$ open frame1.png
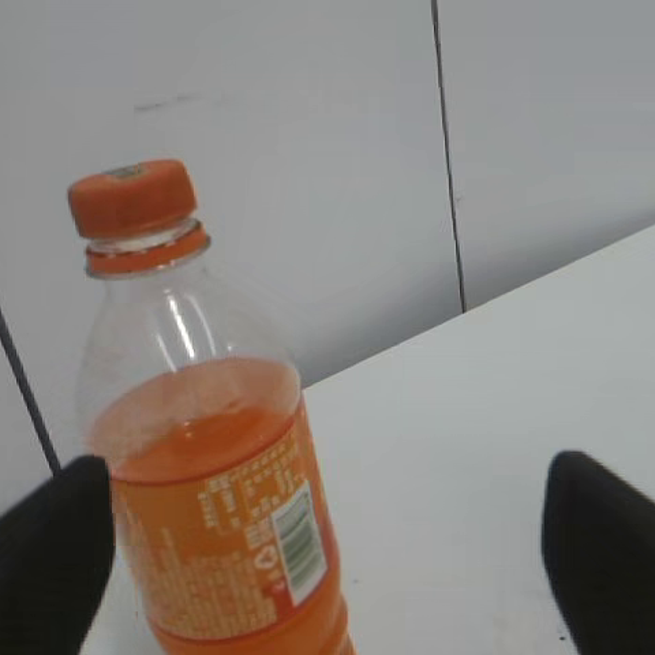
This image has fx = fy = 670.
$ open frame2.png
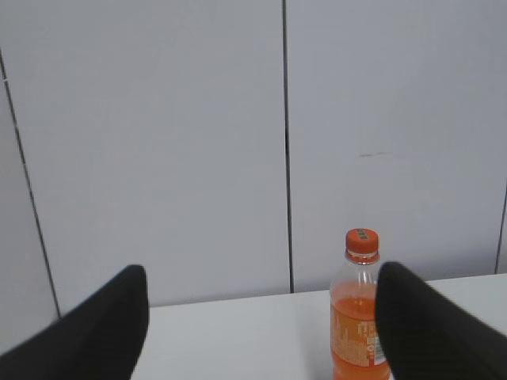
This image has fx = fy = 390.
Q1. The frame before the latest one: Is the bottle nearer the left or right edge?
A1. left

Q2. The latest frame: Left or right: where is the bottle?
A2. right

